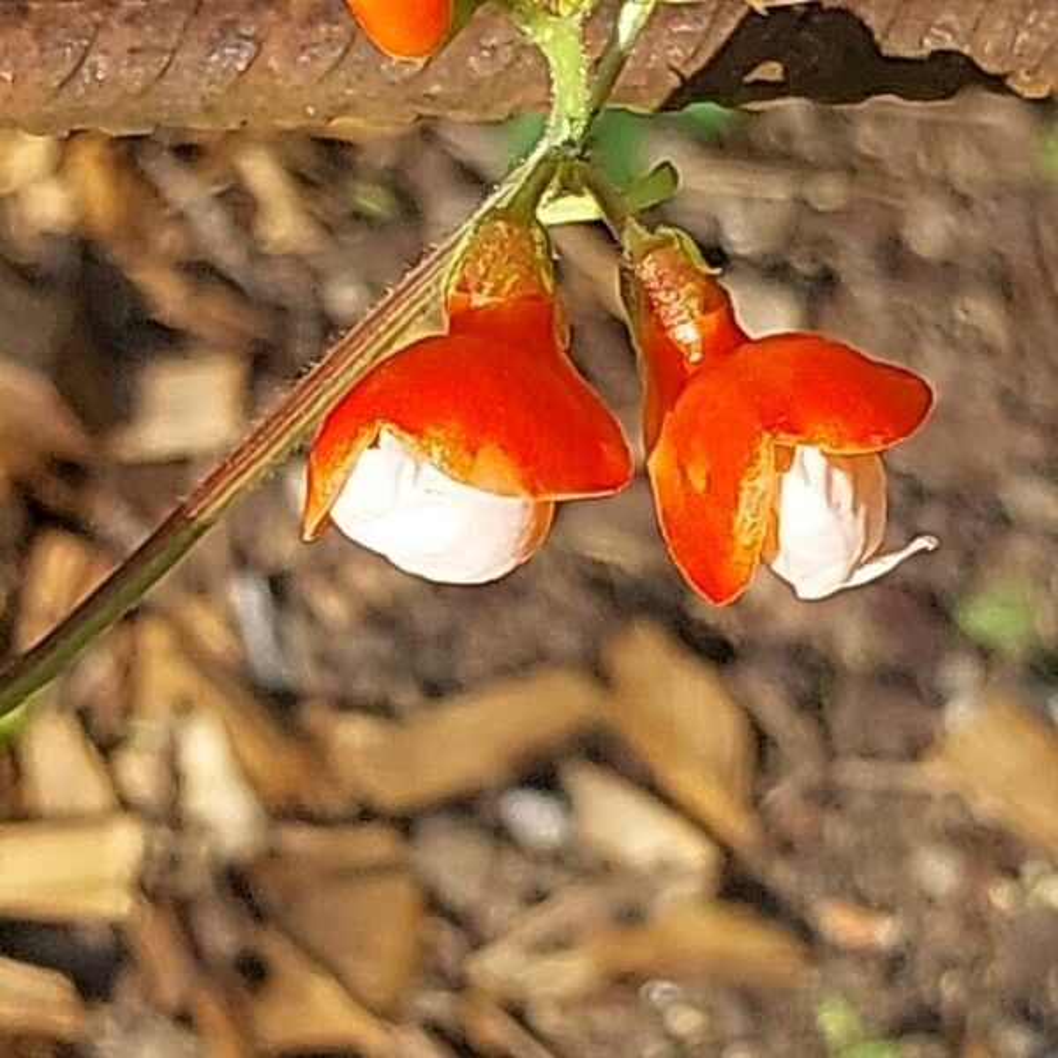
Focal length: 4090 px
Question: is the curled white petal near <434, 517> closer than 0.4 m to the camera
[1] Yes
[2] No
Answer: 1

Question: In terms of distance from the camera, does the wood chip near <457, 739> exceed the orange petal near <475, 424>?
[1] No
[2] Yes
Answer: 2

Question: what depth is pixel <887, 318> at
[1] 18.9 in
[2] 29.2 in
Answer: 1

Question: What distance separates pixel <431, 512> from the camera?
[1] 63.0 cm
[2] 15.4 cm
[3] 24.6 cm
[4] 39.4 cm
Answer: 3

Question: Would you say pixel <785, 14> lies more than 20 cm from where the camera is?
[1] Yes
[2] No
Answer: 1

